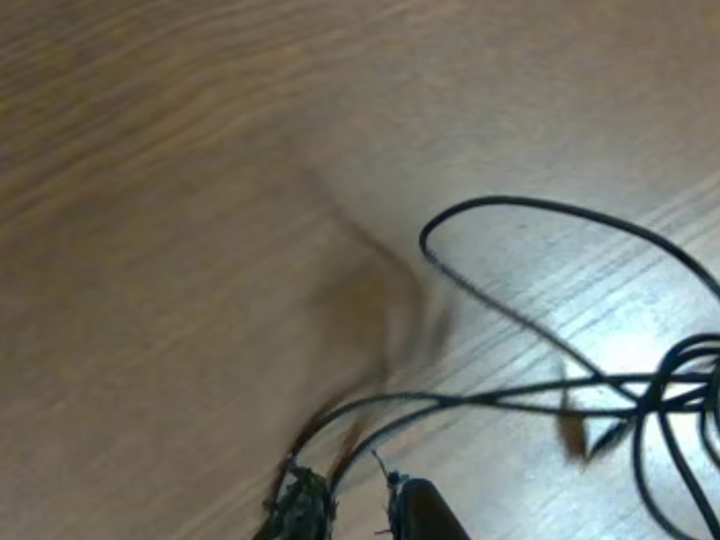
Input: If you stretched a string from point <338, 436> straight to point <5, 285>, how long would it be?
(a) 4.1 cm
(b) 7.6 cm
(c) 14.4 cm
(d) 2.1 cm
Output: c
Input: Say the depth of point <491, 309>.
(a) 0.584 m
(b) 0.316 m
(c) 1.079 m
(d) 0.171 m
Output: b
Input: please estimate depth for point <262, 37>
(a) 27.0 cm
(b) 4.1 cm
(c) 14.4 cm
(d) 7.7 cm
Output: a
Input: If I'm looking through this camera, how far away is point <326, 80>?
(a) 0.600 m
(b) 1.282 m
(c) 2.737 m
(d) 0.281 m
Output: d
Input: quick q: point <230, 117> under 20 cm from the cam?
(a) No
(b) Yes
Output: a
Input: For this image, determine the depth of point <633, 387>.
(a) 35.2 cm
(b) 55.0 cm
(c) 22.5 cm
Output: a
